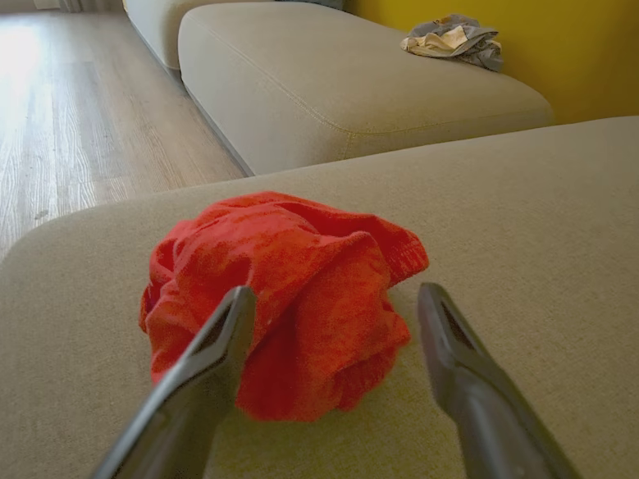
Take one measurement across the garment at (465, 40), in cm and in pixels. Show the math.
True size ~ 18.3 cm
Edges: (413, 29), (500, 48)
Apparent size = sqrt((500 - 413)**2 + (48 - 29)**2) = 89 px
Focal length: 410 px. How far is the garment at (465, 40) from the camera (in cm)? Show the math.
Depth = focal length * true size / apparent size = 410 * 18.3 / 89 = 84.3 cm
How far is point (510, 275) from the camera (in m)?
0.325
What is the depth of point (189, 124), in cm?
137.1
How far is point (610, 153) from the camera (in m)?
0.538
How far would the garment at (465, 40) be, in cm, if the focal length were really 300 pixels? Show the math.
Depth = focal length * true size / apparent size = 300 * 18.3 / 89 = 61.7 cm
